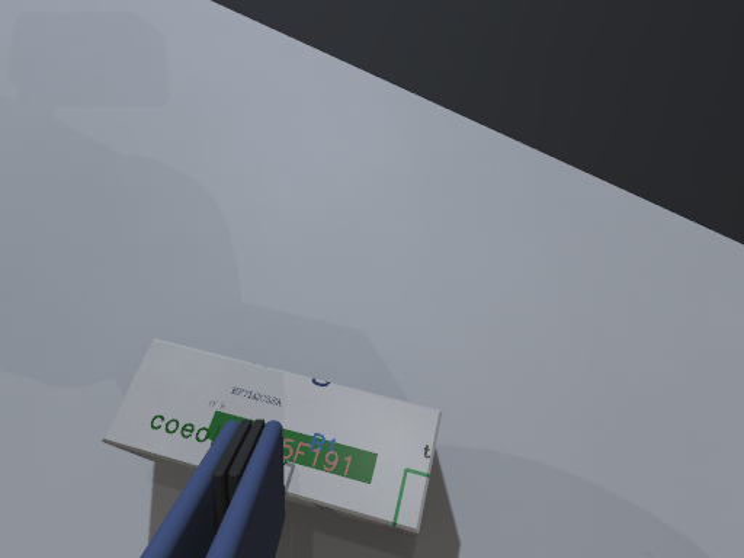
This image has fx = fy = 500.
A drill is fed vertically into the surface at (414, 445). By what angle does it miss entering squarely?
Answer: 0 degrees.
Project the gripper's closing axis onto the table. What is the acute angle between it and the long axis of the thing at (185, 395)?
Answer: 15 degrees.
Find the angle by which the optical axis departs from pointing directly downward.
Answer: 29 degrees.
